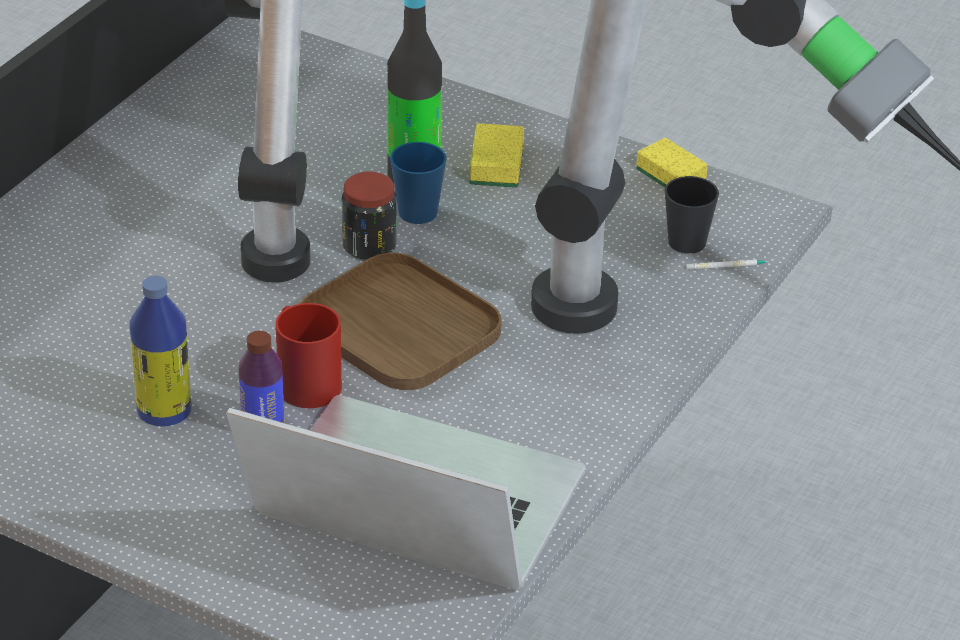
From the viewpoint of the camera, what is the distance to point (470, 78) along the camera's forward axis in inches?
212.12

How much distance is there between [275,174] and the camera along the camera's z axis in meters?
3.258

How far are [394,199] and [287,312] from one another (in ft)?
0.986

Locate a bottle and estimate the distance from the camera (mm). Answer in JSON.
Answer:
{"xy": [160, 357], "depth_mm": 3046}

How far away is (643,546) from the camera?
4.251 metres

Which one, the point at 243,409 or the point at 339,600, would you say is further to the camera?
the point at 243,409

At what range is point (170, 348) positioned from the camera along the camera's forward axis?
3.043 meters

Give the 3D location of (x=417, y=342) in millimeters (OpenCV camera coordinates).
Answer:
(-82, 29, 3252)

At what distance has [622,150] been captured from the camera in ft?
11.855

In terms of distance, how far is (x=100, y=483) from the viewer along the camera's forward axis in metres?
3.030

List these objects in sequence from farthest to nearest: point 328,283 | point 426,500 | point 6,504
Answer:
point 328,283, point 6,504, point 426,500

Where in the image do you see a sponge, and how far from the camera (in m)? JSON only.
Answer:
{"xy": [669, 162], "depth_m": 3.535}

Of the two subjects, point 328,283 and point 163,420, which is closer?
point 163,420

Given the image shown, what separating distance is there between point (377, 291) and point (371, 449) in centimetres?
59.3

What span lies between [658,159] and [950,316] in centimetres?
140.6

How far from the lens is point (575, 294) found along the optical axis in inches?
128.47

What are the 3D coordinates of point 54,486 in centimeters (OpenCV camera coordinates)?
(-51.9, 20.3, 302.4)

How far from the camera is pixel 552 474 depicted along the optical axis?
119.76 inches

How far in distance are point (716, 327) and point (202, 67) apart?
957 millimetres
